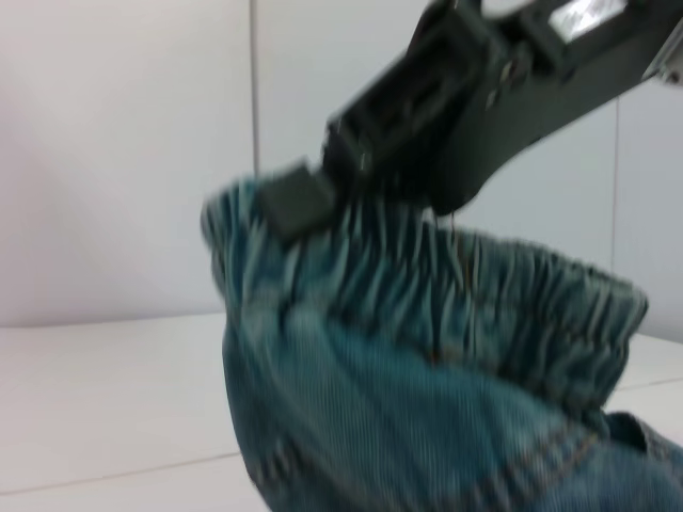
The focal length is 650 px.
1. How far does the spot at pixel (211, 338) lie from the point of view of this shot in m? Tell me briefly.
Close to 0.878 m.
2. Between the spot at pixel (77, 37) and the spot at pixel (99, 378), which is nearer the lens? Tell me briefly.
It looks like the spot at pixel (99, 378) is nearer.
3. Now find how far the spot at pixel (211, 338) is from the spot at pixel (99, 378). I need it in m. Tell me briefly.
Close to 0.215 m.
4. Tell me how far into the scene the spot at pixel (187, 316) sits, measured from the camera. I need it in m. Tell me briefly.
It's about 1.050 m away.
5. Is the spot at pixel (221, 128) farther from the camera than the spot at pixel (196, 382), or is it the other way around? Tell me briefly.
Farther: the spot at pixel (221, 128)
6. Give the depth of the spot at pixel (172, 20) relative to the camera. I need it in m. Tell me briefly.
Roughly 0.990 m.
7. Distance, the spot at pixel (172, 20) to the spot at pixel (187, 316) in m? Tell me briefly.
0.457 m or so.
